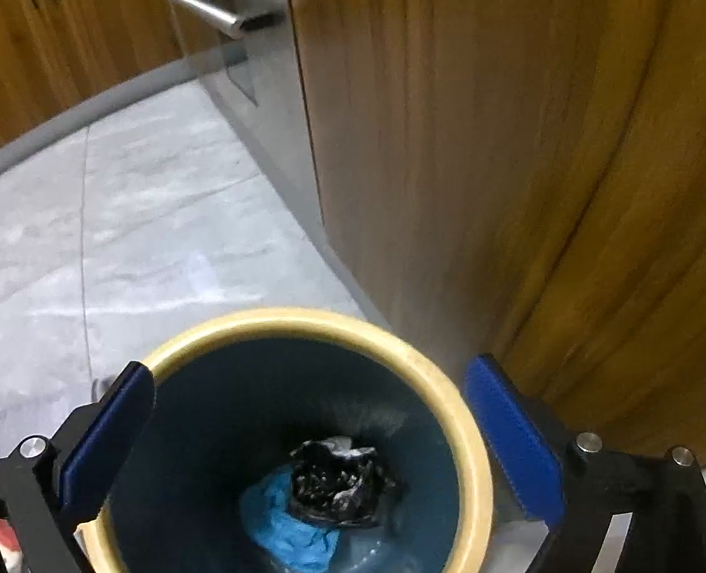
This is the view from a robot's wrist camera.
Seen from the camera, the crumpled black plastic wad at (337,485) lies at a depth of 0.350 m.
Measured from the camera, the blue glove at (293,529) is 0.364 m away.
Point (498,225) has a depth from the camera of 0.203 m.
